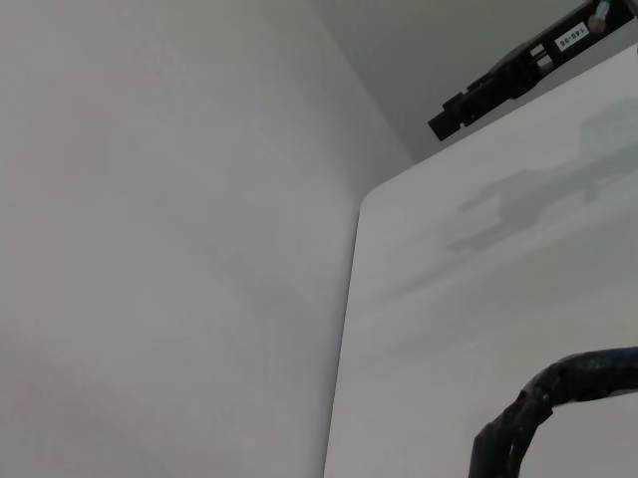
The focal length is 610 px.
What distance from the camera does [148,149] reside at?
1.585 feet

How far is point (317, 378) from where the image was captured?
1.868 ft

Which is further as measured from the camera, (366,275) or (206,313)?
(366,275)

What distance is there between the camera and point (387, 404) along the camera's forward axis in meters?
0.507

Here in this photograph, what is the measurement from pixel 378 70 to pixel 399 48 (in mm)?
46

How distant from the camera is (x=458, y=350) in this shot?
1.641 ft

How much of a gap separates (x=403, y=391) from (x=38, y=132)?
1.109 feet

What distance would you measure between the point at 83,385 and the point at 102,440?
0.032 meters

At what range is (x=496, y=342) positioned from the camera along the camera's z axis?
1.570 feet

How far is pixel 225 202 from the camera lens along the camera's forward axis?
549 millimetres

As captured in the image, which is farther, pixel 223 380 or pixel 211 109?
pixel 211 109

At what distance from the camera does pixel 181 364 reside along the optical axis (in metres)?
0.422

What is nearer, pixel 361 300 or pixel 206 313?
pixel 206 313

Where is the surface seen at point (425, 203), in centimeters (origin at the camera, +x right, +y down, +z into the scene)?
(13.3, -4.5, 71.6)

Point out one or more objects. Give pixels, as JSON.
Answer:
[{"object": "rough-wrapped handle", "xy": [542, 408]}]

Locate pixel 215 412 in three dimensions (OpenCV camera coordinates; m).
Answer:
(-0.069, 0.122, 0.434)

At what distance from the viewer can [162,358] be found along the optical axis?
40.9 cm

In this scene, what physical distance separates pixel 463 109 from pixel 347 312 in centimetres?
26.3
